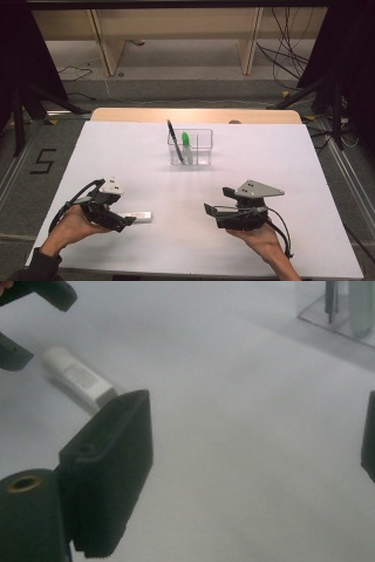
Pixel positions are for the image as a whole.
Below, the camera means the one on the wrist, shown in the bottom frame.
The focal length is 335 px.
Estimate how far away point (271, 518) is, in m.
0.186
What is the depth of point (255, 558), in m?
0.173
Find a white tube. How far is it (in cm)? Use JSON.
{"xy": [77, 376], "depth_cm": 27.0}
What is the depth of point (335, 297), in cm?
26.6
